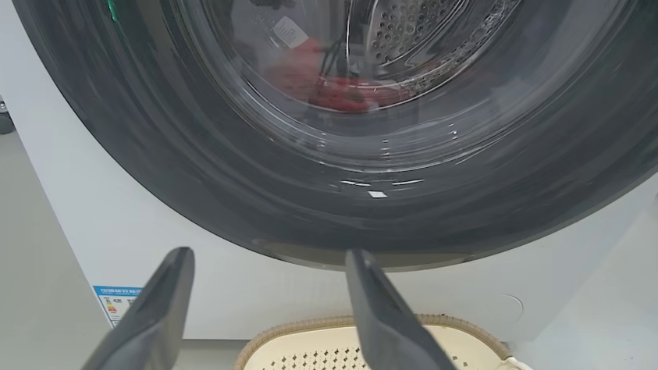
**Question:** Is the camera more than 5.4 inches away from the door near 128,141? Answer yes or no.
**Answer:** Yes.

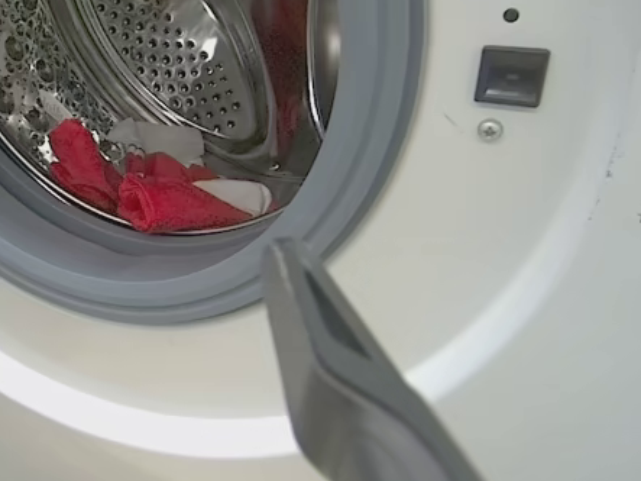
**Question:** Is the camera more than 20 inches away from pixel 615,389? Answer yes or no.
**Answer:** No.

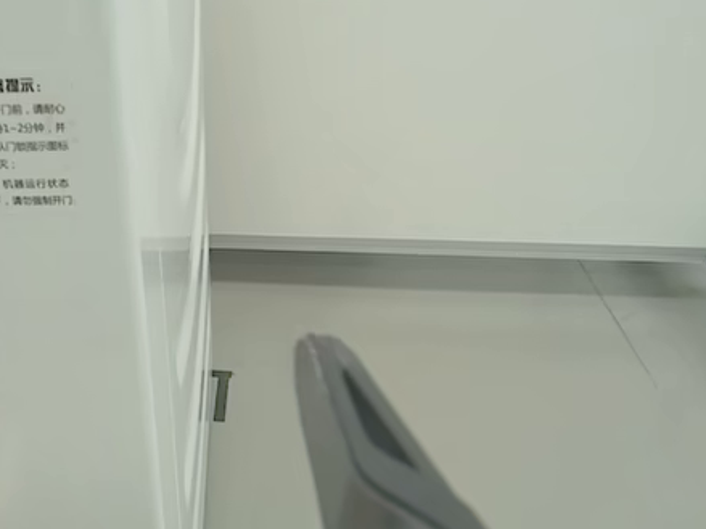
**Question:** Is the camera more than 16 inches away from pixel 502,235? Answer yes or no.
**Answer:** Yes.

